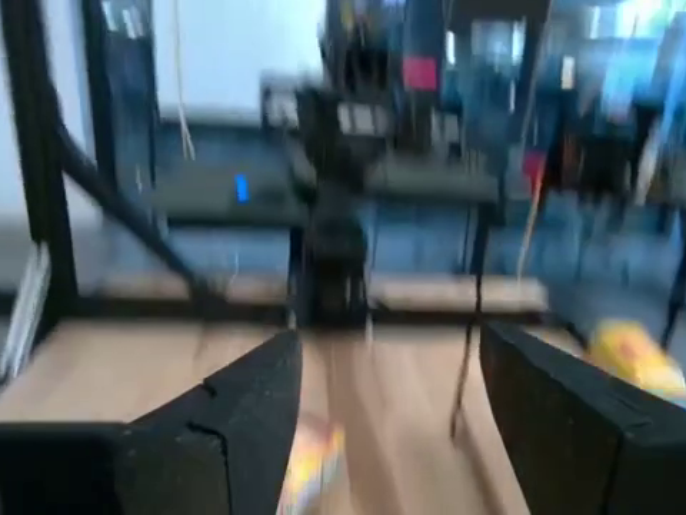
Order the spot at (590, 455) and the spot at (583, 37) by distance to the camera: which is closest? The spot at (590, 455)
Who's farther from the camera here, the spot at (685, 275) or the spot at (659, 221)? The spot at (659, 221)
Is the distance from the camera to the spot at (658, 235) greater than the distance to the spot at (125, 358)? Yes
Find the distance between the spot at (316, 312) and the camera. Use cm. 66 centimeters
How far apart are the spot at (590, 455) and the spot at (658, 235) in real space, point to point? Use cm. 427 centimeters
